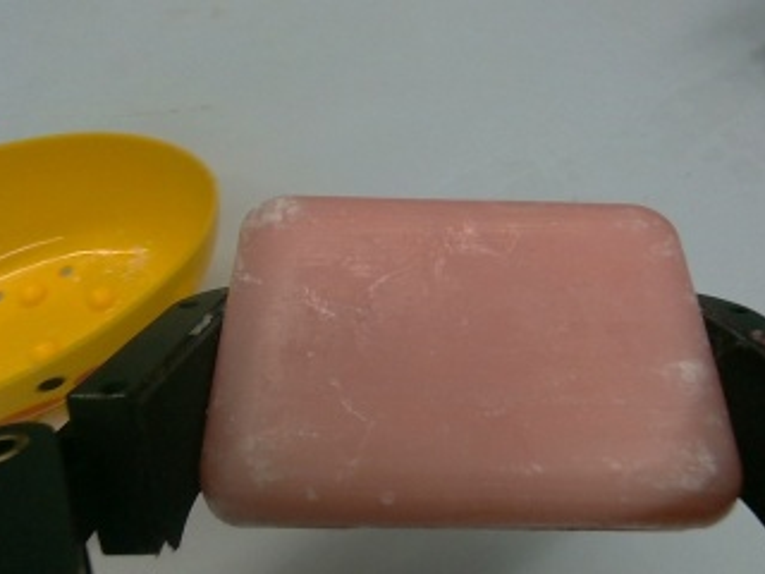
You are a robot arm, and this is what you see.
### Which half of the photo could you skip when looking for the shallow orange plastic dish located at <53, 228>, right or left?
right

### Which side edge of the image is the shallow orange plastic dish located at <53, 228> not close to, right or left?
right

